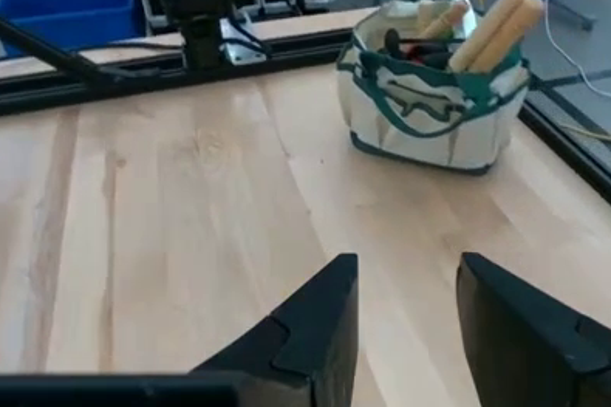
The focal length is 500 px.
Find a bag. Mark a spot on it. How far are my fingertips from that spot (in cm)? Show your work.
Where the fingertips would meet: at (405, 271), depth: about 10.9 cm
Bag: at (427, 115), depth: about 48.3 cm
Forward = object depth - fingertip depth = 48.3 - 10.9 = 37.4 cm
Right of the fingertips: about 5.7 cm
Down from the fingertips: about -8.7 cm
Total distance = sqrt(forward^2 + right^2 + down^2) = sqrt(37.4^2 + 5.7^2 + (-8.7)^2) = 38.8 cm
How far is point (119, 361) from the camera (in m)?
0.379
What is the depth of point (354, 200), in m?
0.520
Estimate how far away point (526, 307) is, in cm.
7.7
